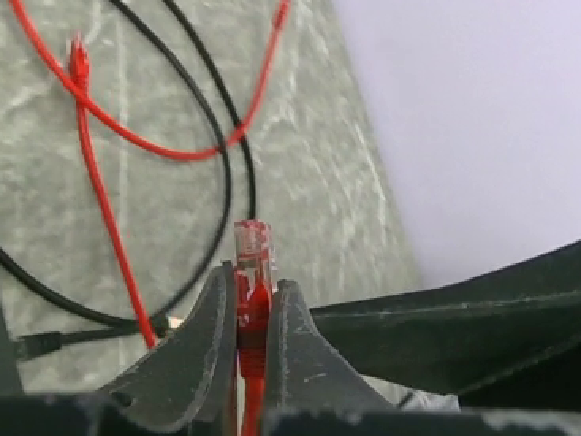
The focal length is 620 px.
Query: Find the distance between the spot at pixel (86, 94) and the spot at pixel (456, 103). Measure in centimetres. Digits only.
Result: 48.9
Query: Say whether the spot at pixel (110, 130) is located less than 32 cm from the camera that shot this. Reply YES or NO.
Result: NO.
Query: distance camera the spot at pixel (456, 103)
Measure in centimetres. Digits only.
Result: 76.4
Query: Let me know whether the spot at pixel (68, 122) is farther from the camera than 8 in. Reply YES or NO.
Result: YES.
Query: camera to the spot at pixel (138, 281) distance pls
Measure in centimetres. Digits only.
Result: 41.9
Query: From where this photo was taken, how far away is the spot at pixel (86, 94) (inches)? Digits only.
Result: 16.6
